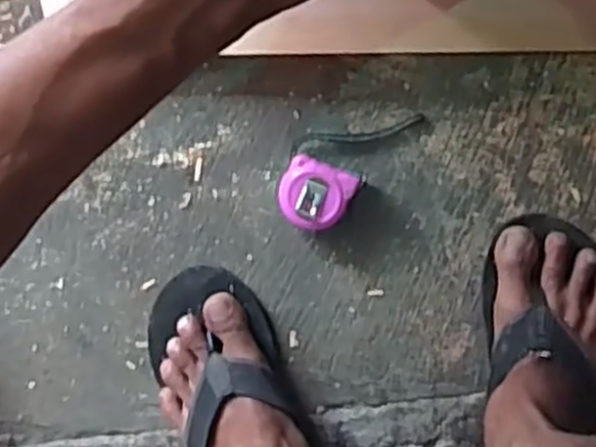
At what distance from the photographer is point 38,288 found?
69.9 cm

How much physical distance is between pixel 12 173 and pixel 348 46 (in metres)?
0.38

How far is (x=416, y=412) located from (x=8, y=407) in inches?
14.73

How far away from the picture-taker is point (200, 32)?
0.33 m

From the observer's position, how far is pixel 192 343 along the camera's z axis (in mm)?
677

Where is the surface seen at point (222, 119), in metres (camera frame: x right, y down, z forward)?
(-0.064, -0.089, 0.658)

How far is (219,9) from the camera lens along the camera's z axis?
1.093 ft

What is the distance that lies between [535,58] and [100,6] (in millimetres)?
418

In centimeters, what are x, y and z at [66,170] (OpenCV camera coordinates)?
(-9.3, -2.2, 31.3)

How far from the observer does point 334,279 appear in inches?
26.61

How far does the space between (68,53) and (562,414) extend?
0.47 metres

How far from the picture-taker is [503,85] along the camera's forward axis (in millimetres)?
629

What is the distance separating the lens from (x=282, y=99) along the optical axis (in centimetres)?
65.1

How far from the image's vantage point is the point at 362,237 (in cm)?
66.4

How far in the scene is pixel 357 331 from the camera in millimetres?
683

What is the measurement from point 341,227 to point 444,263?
0.10 m

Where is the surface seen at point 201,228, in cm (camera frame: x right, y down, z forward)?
(-8.4, 0.4, 67.8)

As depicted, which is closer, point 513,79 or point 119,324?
point 513,79

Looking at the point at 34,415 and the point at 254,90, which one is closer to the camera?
the point at 254,90

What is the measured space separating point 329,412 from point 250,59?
32.0 cm

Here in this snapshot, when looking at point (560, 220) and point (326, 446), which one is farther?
point (326, 446)
